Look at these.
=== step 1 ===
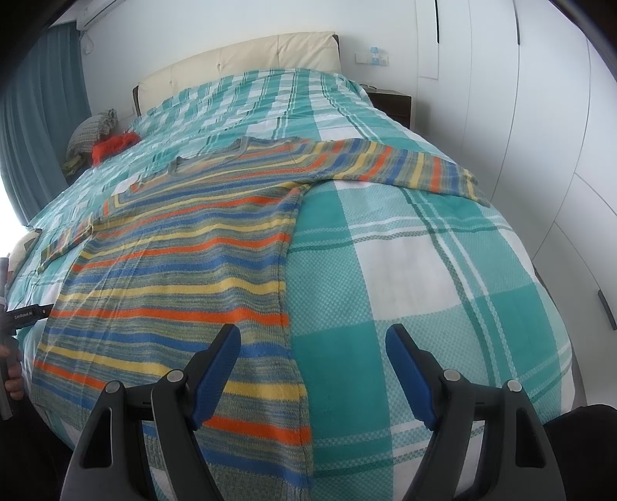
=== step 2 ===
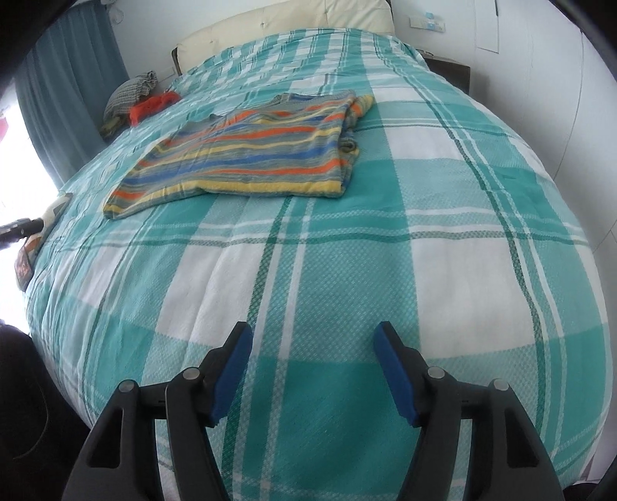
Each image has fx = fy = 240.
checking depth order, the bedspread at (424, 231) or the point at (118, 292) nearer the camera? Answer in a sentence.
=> The bedspread at (424, 231) and the point at (118, 292) differ in depth, and the closer of them is the bedspread at (424, 231).
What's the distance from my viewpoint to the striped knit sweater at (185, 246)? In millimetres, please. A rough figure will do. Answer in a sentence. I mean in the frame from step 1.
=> From the lens, the striped knit sweater at (185, 246) is about 220mm away.
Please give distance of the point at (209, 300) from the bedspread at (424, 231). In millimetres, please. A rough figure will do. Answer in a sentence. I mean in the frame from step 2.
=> Taking depth into account, the point at (209, 300) and the bedspread at (424, 231) are 147mm apart.
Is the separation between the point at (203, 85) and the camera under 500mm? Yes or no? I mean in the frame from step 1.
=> No
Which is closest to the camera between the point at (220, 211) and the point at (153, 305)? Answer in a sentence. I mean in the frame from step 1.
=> Weighing the point at (220, 211) against the point at (153, 305) for camera distance, the nearer is the point at (153, 305).
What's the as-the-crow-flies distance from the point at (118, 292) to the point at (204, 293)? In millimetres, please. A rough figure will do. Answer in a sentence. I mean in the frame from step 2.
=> The estimated distance from the point at (204, 293) to the point at (118, 292) is 108mm.
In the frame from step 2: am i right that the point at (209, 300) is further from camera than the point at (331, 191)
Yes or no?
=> No
